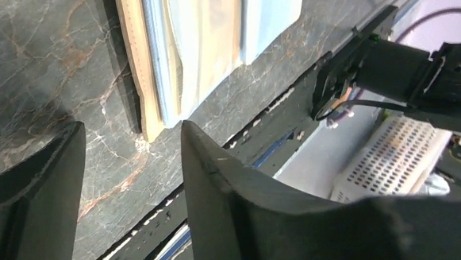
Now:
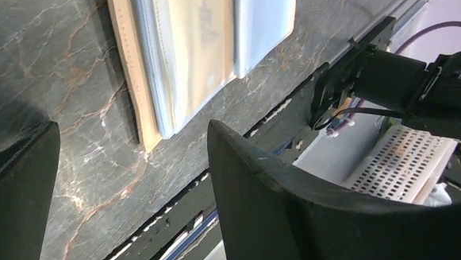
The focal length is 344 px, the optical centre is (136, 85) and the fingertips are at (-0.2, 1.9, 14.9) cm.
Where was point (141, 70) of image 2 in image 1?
[146, 53]
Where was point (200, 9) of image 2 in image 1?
out of view
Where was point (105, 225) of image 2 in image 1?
[105, 219]
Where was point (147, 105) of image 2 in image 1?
[150, 91]
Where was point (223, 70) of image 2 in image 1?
[230, 55]
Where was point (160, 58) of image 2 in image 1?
[166, 40]
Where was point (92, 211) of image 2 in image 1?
[91, 205]
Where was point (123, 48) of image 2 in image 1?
[127, 28]
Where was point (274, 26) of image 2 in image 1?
[282, 11]
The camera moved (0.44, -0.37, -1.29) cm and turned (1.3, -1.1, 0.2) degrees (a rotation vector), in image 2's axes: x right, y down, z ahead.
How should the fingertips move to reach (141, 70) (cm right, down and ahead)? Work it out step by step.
Match in image 1: (146, 53)
Lens distortion: small
With the camera's turn undone = (146, 53) rotated by (-1.3, 1.1, -0.2) degrees = (152, 61)
Shift in x = 152 - 141 = 11 px
Pixels from centre = 152 - 136 = 16 px
Depth = (focal length × move right - pixels from centre × move ahead) / shift = (344 × 0.44 - 16 × (-1.29)) / 11 = (151.36 - (-20.64)) / 11 = 172 / 11 = 15.6 cm
Right of the camera = (x - centre x) × depth / focal length = (141 - 136) × 15.6 / 344 = 0.2 cm
Down from the camera = (y - centre y) × depth / focal length = (70 - 85) × 15.6 / 344 = -0.7 cm
From the fingertips = (right, down, depth) - fingertips = (0.2, -0.7, 15.6) - (-0.2, 1.9, 14.9) = (0.4, -2.6, 0.7) cm
Would closing now pinch that exact spot? no
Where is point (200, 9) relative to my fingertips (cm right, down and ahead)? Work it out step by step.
Match in image 1: out of view, so can't triangulate
Depth ≈ 17.2 cm
Right of the camera = (x - centre x) × depth / focal length = (200 - 136) × 17.2 / 344 = 3.2 cm
Down from the camera = (y - centre y) × depth / focal length = (9 - 85) × 17.2 / 344 = -3.8 cm
From the fingertips = (right, down, depth) - fingertips = (3.2, -3.8, 17.2) - (-0.2, 1.9, 14.9) = (3.4, -5.7, 2.3) cm
Would closing now pinch that exact spot? no
